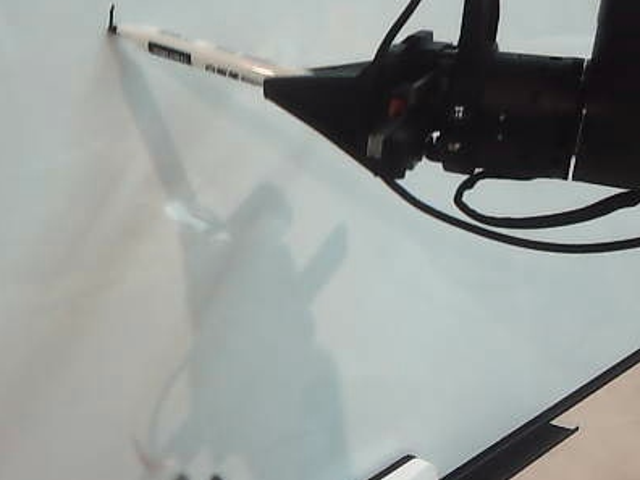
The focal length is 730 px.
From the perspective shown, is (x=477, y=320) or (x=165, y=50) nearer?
(x=165, y=50)

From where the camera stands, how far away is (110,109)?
43.2 cm

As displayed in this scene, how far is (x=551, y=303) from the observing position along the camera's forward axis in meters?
0.72

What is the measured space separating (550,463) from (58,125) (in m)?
1.51

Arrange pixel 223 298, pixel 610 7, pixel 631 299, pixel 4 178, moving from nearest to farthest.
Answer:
pixel 610 7, pixel 4 178, pixel 223 298, pixel 631 299

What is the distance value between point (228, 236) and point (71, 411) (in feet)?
0.50

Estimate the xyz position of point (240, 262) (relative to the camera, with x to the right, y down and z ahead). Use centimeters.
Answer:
(-5.6, 1.6, 51.2)

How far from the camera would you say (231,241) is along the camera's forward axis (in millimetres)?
503

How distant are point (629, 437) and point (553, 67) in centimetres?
157.1

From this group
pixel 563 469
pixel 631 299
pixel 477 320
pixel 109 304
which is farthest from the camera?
pixel 563 469

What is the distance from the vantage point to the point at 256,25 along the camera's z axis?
473 millimetres

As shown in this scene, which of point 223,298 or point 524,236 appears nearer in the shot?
point 223,298

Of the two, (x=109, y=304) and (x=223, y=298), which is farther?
(x=223, y=298)

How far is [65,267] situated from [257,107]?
0.536 feet

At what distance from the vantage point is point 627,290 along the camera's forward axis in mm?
792

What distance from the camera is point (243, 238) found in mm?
508

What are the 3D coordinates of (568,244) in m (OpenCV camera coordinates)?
(0.231, 0.004, 0.708)

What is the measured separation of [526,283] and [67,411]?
1.399 ft

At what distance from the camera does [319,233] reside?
21.47 inches

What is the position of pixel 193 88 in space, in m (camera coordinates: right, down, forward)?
(-0.081, -0.097, 0.459)

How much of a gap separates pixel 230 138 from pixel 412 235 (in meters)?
0.19

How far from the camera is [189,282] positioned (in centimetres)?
49.2

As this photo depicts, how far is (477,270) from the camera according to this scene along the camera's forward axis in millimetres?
654
